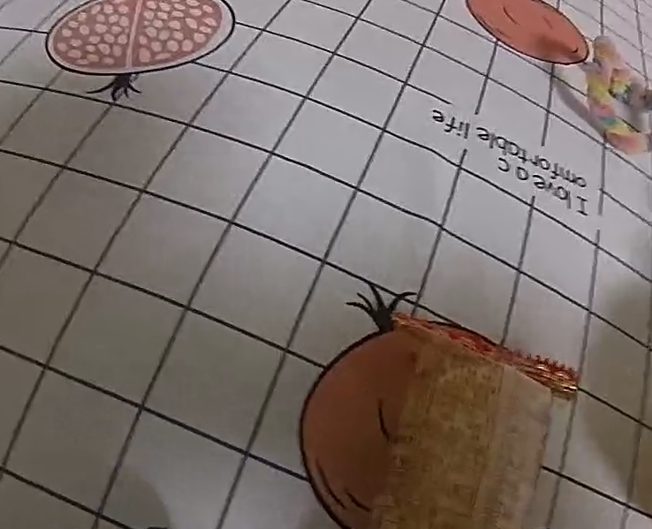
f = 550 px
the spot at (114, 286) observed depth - 14.1 cm.
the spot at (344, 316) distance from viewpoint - 15.0 cm.
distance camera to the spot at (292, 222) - 16.0 cm.
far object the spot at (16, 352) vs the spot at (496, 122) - The spot at (496, 122).
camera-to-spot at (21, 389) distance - 12.3 cm.
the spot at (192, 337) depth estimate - 13.9 cm.
